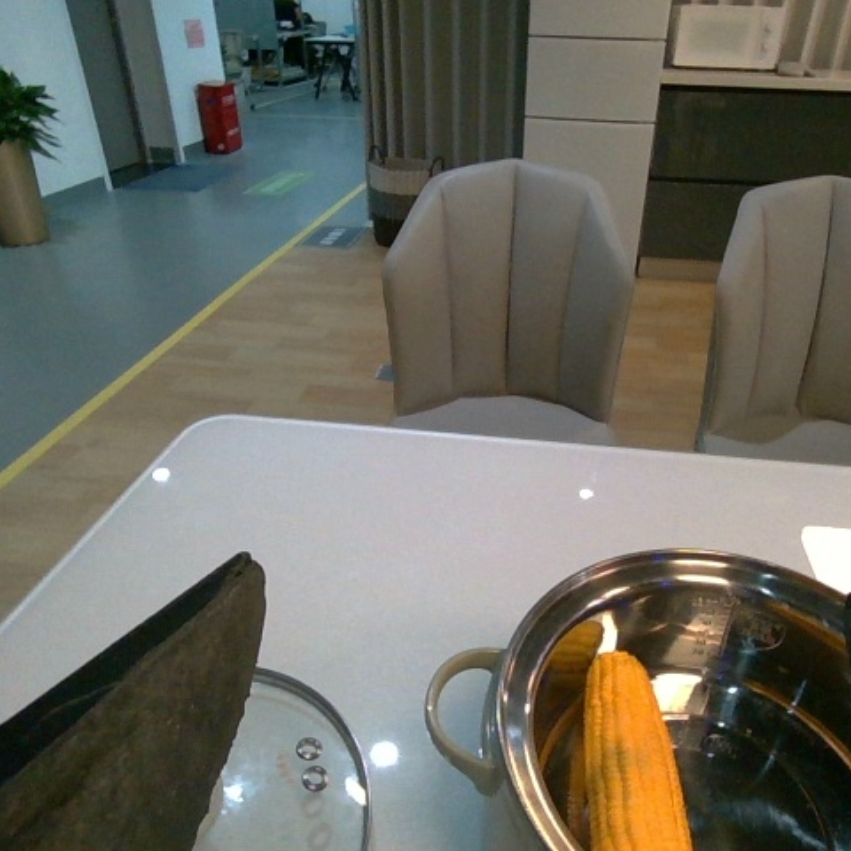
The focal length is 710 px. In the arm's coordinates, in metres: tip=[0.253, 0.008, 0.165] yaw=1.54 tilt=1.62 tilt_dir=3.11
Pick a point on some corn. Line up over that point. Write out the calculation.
Corn: at (633, 752)
Going straight down, the gripper lands: below the image
Offset right in the image ~ 0.063 m
Offset up in the image ~ 0.141 m
Image right, in the arm's axes = (cos(yaw), sin(yaw)) = (cos(1.54), sin(1.54)) = (0.031, 1.000)
Image up, in the arm's axes = (-sin(yaw), cos(yaw)) = (-1.000, 0.031)
Move = offset right * image right + offset up * image up = 0.063 * (0.031, 1.000) + 0.141 * (-1.000, 0.031) = (-0.139, 0.067) m
New position = tip + move = (0.253, 0.008) + (-0.139, 0.067) = (0.114, 0.075) m
Length of the move = sqrt((-0.139)**2 + 0.067**2) = 0.154 m
Lined up before moving (within 0.02 m)? 0.154 >= 0.02, so no
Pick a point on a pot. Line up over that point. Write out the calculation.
Pot: at (702, 564)
Going straight down, the gripper lands: below the image
Offset right in the image ~ 0.122 m
Offset up in the image ~ 0.254 m
Image right, in the arm's axes = (cos(yaw), sin(yaw)) = (cos(1.54), sin(1.54)) = (0.031, 1.000)
Image up, in the arm's axes = (-sin(yaw), cos(yaw)) = (-1.000, 0.031)
Move = offset right * image right + offset up * image up = 0.122 * (0.031, 1.000) + 0.254 * (-1.000, 0.031) = (-0.250, 0.130) m
New position = tip + move = (0.253, 0.008) + (-0.250, 0.130) = (0.003, 0.138) m
Length of the move = sqrt((-0.250)**2 + 0.130**2) = 0.282 m
Lined up before moving (within 0.02 m)? 0.282 >= 0.02, so no
